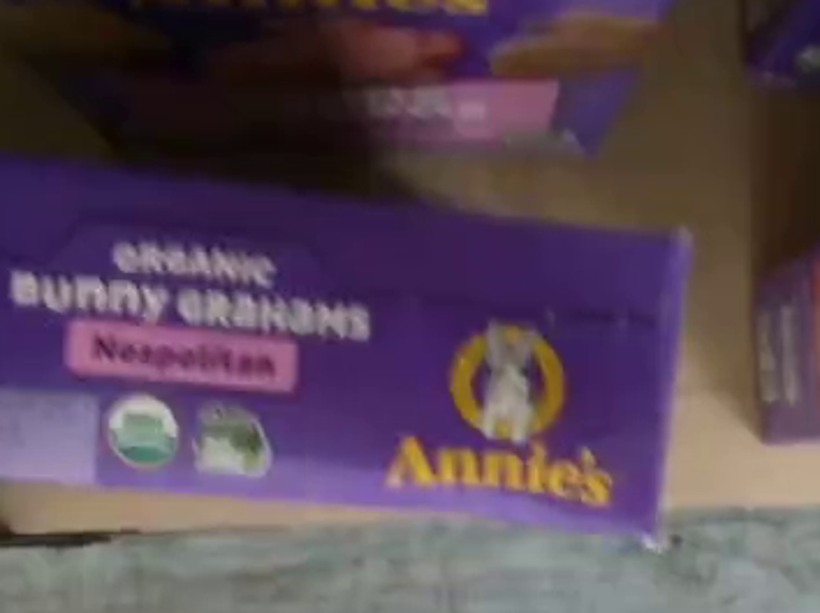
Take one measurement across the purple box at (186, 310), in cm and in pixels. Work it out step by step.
Physical span: about 4.3 cm
Opposite edges: (166, 489), (202, 183)
Span in the image = sqrt((202 - 166)^2 + (489 - 183)^2) = 308 px
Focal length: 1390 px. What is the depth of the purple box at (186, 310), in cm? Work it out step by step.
Depth = focal length * physical span / span in the image = 1390 * 4.3 / 308 = 19.4 cm
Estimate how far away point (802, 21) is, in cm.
34.6
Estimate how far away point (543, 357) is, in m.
0.195
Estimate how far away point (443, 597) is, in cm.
46.3
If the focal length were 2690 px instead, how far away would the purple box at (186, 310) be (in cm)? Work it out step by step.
Depth = focal length * physical span / span in the image = 2690 * 4.3 / 308 = 37.6 cm
